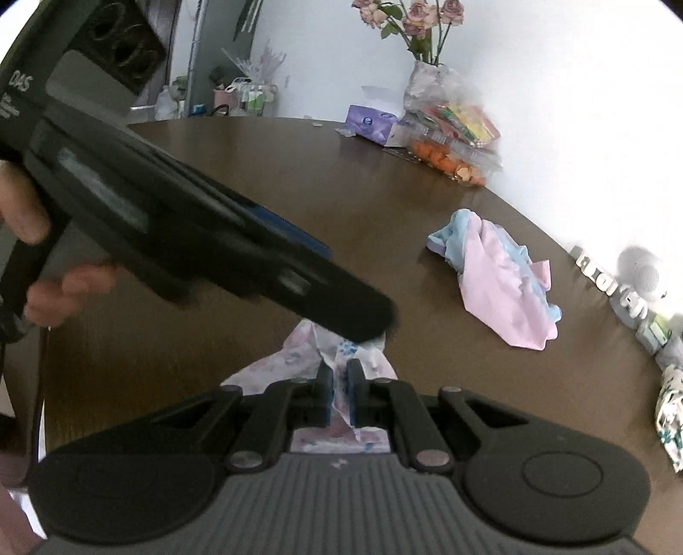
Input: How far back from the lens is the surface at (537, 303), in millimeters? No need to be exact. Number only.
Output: 306
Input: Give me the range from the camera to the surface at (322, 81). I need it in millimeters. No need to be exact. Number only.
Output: 1323
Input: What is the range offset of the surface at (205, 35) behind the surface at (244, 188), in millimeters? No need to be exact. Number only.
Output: 1487
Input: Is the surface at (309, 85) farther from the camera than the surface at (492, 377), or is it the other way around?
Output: surface at (309, 85)
